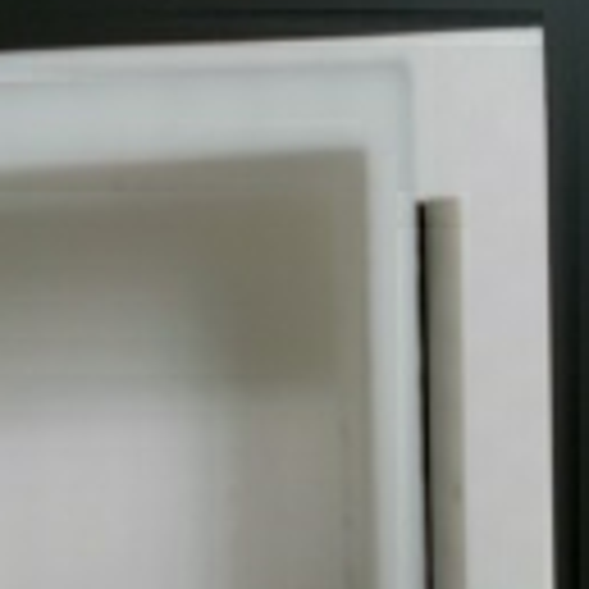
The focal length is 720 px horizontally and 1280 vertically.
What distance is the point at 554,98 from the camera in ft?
0.622

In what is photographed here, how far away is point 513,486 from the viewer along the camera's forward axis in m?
0.159

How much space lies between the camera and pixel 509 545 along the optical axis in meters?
0.159

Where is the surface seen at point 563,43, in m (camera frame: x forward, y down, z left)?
(0.189, -0.037, -0.071)

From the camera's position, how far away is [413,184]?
0.157m

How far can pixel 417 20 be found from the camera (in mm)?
186

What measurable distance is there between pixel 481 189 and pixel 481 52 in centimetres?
1.7

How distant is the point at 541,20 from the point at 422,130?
0.175 feet

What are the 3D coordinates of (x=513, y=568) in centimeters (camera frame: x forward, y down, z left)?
(15.9, 3.5, -4.9)

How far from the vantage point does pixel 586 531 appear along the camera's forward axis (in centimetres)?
19.2

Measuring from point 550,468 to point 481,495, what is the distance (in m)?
0.016

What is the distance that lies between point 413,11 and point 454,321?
5.2cm

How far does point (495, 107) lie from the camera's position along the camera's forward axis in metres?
0.158

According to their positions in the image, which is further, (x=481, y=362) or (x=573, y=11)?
(x=573, y=11)

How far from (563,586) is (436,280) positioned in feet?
0.221

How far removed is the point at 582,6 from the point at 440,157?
0.200 feet

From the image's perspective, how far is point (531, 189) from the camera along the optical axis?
15.9 cm

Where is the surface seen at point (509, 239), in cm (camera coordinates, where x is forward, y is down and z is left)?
(15.8, -0.7, -4.8)

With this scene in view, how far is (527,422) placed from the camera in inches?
6.26
